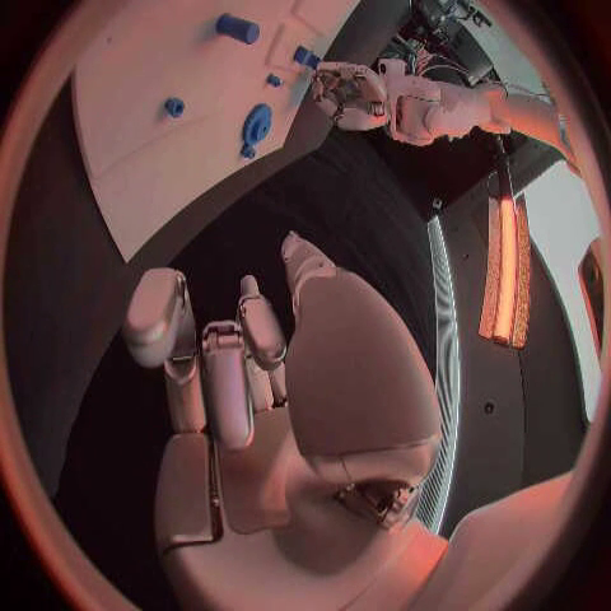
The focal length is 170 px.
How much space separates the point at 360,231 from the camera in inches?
44.33

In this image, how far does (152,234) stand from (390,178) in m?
2.516

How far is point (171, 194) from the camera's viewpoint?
168 mm

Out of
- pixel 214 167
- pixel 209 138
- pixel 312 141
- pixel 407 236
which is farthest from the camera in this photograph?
pixel 407 236

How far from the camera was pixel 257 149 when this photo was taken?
287mm

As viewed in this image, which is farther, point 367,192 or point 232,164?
point 367,192

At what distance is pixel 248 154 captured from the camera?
0.812 ft

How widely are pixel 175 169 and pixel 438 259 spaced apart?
2504 mm

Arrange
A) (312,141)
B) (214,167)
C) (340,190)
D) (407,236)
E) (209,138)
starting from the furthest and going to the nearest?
1. (407,236)
2. (340,190)
3. (312,141)
4. (214,167)
5. (209,138)

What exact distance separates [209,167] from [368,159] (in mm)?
2124

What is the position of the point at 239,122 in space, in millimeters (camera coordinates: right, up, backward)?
(-90, 216, -191)

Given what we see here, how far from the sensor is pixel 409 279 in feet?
4.367

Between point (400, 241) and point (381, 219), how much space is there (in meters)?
0.280

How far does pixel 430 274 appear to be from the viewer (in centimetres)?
168.8

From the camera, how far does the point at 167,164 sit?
13.2cm

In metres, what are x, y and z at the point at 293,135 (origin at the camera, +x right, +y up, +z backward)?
(-0.020, 0.369, -0.383)

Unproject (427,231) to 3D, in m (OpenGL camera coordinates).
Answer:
(1.916, 0.899, -2.111)

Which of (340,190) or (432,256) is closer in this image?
(340,190)

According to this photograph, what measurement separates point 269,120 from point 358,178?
1440 mm

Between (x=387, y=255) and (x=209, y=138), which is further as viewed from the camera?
(x=387, y=255)

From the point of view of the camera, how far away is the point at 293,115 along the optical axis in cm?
29.6

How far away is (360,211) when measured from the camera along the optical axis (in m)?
1.200

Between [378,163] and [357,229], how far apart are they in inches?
56.18
